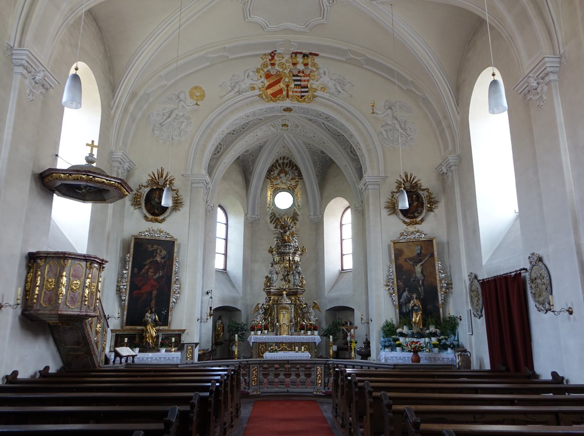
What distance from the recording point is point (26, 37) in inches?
335

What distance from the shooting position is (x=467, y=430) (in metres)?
3.94

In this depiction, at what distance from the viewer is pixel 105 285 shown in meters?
12.6

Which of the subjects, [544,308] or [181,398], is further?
[544,308]

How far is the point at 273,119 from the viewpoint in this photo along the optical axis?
58.2 feet

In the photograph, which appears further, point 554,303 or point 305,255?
point 305,255

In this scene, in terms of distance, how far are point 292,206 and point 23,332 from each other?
47.5 feet

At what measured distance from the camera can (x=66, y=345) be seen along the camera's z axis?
9281 millimetres

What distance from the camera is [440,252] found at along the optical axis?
46.3ft

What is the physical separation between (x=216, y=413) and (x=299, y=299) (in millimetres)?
11875

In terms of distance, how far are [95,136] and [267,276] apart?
8721mm

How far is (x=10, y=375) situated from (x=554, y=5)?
1133 centimetres

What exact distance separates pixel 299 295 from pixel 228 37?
9.60 metres

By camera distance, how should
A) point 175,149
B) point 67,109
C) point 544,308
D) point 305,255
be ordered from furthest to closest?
point 305,255 > point 175,149 > point 67,109 > point 544,308

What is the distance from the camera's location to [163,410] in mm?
4707

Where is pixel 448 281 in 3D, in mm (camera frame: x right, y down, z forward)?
(4459, 1804, 13594)

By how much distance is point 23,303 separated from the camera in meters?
8.18

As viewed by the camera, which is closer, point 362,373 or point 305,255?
point 362,373

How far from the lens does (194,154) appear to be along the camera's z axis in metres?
15.0

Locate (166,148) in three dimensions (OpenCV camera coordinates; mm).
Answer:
(-3888, -2144, 14789)

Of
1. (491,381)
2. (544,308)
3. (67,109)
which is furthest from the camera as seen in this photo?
(67,109)

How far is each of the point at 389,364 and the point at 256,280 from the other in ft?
31.8

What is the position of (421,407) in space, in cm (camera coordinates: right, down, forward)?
(133, 195, 493)
